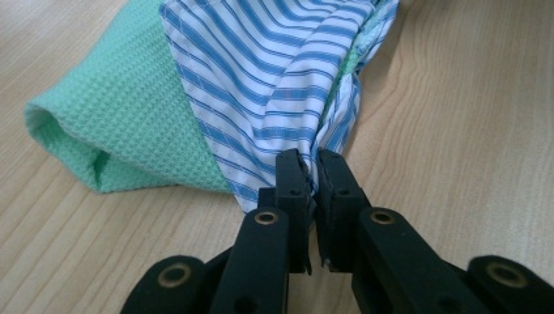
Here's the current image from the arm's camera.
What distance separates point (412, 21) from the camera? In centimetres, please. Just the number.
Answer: 15.2
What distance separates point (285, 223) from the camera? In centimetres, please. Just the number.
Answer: 6.9
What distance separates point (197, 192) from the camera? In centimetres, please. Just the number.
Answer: 12.1
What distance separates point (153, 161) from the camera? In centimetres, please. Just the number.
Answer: 11.0
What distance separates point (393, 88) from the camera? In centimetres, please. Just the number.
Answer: 13.5
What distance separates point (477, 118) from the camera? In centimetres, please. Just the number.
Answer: 12.6
